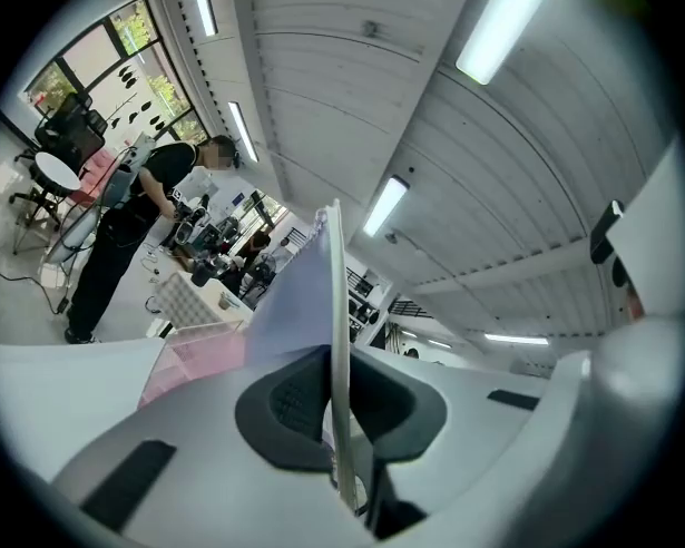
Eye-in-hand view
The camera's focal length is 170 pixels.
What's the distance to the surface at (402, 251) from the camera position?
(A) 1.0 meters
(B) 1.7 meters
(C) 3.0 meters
C
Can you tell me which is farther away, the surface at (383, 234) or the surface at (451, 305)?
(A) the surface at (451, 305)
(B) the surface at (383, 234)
A
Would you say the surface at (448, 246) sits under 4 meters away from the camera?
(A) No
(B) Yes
B
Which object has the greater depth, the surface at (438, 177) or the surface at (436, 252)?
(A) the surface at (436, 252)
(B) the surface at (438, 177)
A
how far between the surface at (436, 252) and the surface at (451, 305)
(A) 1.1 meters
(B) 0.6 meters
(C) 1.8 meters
C
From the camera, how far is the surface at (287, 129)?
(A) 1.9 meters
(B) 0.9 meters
A
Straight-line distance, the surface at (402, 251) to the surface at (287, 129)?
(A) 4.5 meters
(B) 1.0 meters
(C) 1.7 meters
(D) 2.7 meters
D
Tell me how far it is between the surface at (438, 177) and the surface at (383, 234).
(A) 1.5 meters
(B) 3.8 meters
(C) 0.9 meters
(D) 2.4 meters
A
